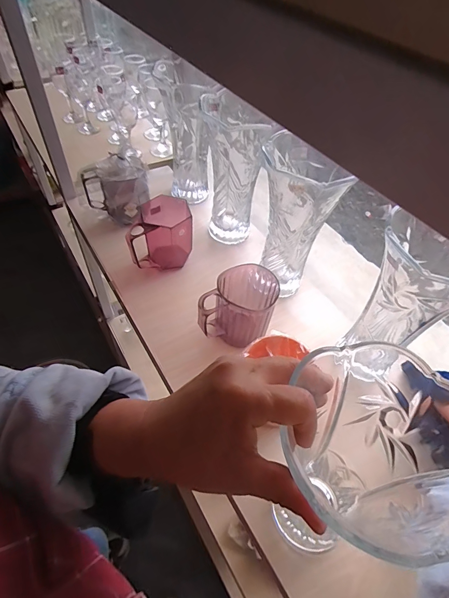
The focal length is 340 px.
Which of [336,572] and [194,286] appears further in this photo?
[194,286]

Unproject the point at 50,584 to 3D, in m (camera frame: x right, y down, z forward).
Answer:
(-0.111, 0.183, 0.217)

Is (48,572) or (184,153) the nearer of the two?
(48,572)

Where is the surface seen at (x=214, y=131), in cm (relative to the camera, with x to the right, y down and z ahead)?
(-1.4, -23.8, 48.1)

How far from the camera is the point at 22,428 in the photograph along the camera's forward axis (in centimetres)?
24.2

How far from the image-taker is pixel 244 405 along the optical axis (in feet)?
0.63

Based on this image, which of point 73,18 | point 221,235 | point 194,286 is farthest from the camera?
point 73,18

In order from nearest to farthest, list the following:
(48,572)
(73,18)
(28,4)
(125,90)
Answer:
(48,572) < (125,90) < (73,18) < (28,4)

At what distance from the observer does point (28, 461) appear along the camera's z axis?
0.24 meters

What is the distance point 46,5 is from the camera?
1.19 metres

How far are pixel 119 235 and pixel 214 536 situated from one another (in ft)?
2.07

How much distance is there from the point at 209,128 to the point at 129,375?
366 millimetres

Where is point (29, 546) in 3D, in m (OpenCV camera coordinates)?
(-0.127, 0.161, 0.220)

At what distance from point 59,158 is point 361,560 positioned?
1.30m

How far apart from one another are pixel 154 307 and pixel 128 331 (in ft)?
1.54

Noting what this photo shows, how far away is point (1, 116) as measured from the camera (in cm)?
180.0

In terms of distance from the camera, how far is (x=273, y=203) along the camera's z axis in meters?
0.45

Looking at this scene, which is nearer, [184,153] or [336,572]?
[336,572]

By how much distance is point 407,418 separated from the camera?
0.819 ft

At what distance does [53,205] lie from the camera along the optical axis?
1.34m

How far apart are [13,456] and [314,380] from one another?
8.65 inches

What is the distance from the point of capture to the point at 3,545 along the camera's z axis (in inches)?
8.09

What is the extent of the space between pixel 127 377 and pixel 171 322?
24.2 cm
